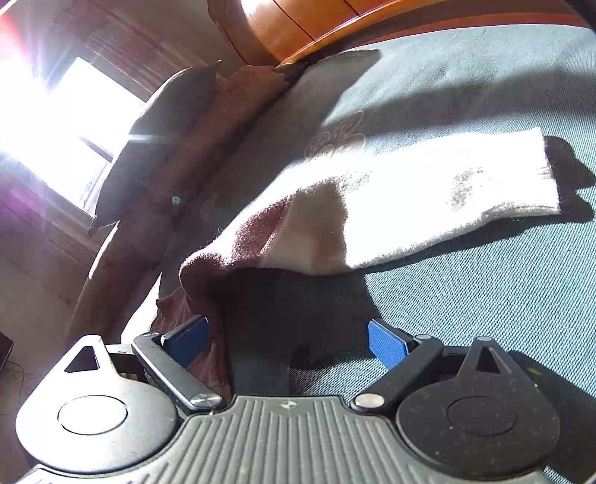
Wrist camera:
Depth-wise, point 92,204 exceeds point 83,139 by 322 millimetres.
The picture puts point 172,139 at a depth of 790 millimetres.
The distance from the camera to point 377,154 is 237 millimetres.
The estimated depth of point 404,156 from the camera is 205 millimetres.
